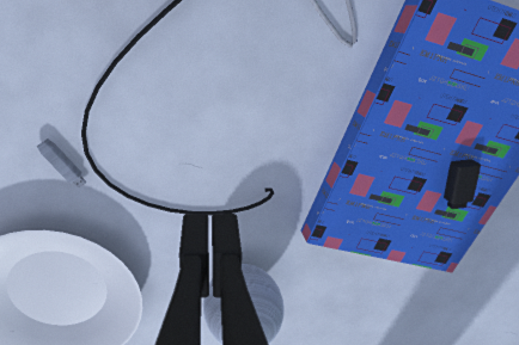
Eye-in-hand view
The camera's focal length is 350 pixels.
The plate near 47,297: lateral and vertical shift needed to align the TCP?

left by 14.5 cm; down by 18.4 cm

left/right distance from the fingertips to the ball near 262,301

right by 4.0 cm

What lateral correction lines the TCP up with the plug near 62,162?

left by 10.9 cm

